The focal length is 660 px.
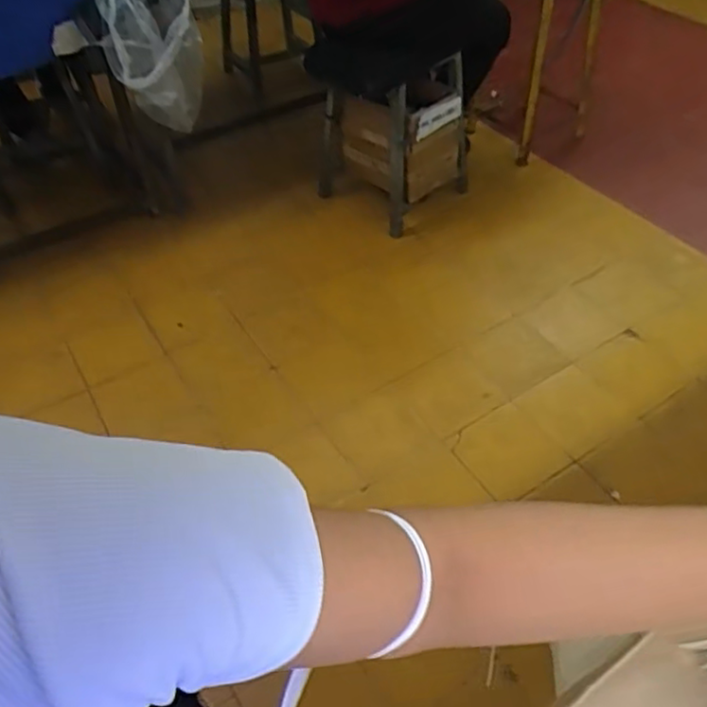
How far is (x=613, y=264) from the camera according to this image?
1794 mm

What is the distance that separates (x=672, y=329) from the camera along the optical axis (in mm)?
1645

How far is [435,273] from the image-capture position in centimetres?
174.5

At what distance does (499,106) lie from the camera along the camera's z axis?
238.8 centimetres

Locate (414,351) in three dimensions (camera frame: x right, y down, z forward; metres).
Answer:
(0.148, -0.006, 1.618)

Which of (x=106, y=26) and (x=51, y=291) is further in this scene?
(x=51, y=291)

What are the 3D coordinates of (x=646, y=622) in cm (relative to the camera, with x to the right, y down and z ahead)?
(15.3, 14.0, 35.1)

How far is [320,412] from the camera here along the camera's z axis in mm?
1585

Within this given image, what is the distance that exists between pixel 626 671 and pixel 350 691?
79.8cm

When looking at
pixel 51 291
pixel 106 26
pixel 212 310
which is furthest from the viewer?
pixel 51 291

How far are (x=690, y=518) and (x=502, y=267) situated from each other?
144.6 centimetres

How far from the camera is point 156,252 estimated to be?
5.877 ft

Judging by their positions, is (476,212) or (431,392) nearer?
(431,392)

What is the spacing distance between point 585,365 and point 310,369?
0.655m

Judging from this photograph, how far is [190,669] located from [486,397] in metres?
1.348

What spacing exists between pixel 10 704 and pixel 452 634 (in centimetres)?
24.2

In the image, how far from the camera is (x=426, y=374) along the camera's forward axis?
61.59 inches

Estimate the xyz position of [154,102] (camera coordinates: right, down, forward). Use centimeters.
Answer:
(-50.0, -63.1, 163.1)

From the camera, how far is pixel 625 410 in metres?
1.480

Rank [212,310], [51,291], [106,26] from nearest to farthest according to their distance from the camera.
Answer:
[106,26] → [212,310] → [51,291]

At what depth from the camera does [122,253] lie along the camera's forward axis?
1759 mm

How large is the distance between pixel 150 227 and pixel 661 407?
4.649 feet

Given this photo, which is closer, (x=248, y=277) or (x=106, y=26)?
(x=106, y=26)
